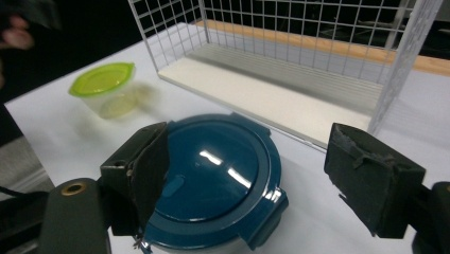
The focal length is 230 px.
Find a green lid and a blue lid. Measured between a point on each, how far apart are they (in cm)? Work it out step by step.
Green lid: at (102, 79), depth ≈ 39.0 cm
Blue lid: at (221, 187), depth ≈ 19.0 cm
Gap across the image ≈ 24.3 cm
Depth gap = 39.0 - 19.0 = 20.0 cm
Straight-line distance = √(gap across the image² + depth gap²) = √(24.3² + 20.0²) = 31.5 cm
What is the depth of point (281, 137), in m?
0.32
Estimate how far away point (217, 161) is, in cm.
21.2
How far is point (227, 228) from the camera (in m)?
0.17
